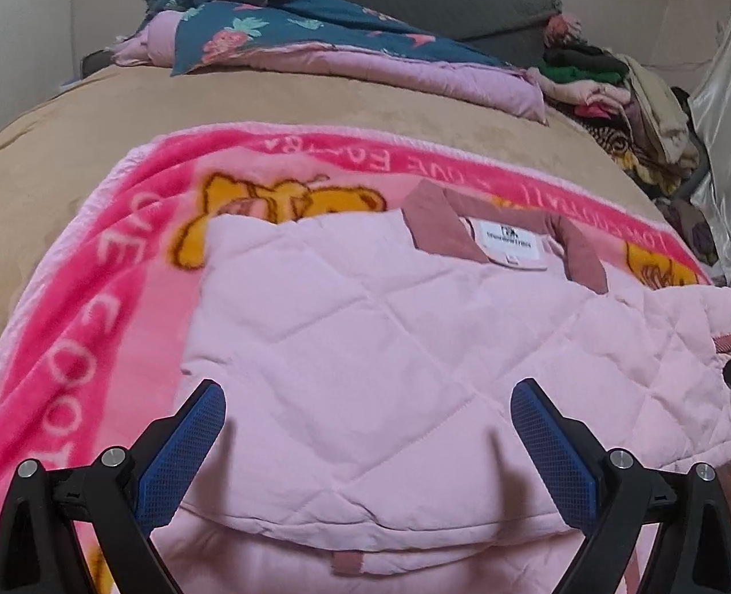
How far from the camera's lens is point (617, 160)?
3.991 ft

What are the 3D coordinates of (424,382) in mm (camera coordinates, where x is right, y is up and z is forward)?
(28, -40, 162)

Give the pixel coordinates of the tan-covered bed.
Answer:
[22,181]

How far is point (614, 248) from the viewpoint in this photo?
0.42m

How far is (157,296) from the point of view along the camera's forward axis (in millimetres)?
242

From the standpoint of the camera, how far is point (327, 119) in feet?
2.00

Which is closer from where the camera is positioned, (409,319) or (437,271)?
(409,319)

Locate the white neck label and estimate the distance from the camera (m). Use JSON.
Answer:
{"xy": [513, 250], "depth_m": 0.338}

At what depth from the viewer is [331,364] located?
0.16 meters

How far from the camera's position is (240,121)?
555 mm

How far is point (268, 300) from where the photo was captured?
18.2 centimetres

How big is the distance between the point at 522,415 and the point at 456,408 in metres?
0.05

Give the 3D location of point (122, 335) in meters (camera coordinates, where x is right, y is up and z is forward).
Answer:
(-0.177, -0.029, 0.213)

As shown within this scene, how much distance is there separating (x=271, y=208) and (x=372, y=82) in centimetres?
76.1

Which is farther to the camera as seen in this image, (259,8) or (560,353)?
(259,8)

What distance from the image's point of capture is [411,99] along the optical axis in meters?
0.81

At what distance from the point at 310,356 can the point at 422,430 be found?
0.06 metres

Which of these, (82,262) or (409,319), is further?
(82,262)

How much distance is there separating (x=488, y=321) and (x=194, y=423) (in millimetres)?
157

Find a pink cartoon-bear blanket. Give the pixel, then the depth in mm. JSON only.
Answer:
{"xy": [79, 324], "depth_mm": 198}
